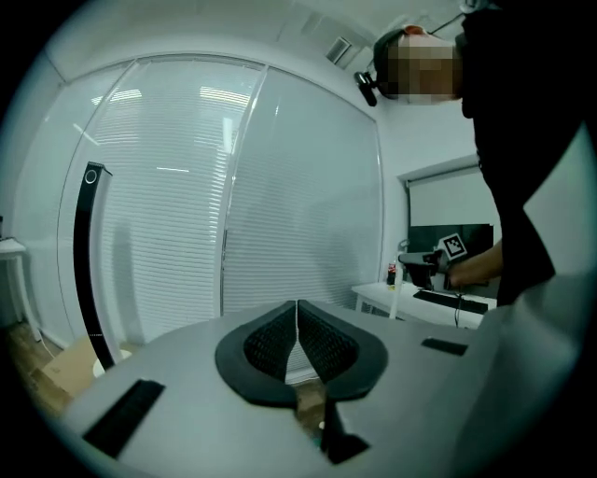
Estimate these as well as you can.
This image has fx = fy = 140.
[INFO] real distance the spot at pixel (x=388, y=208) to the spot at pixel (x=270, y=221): 101.6 centimetres
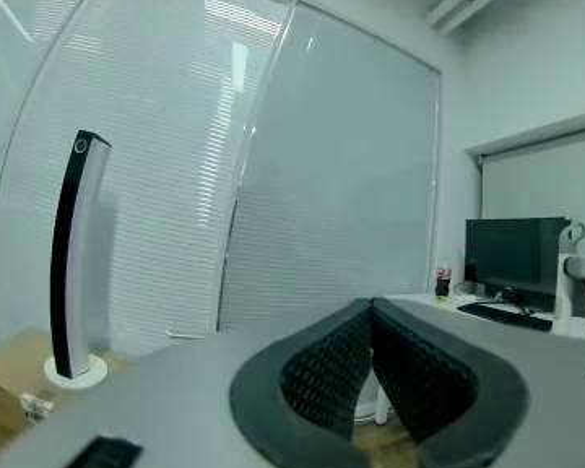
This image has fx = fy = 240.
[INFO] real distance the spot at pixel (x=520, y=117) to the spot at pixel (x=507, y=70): 40.8 centimetres
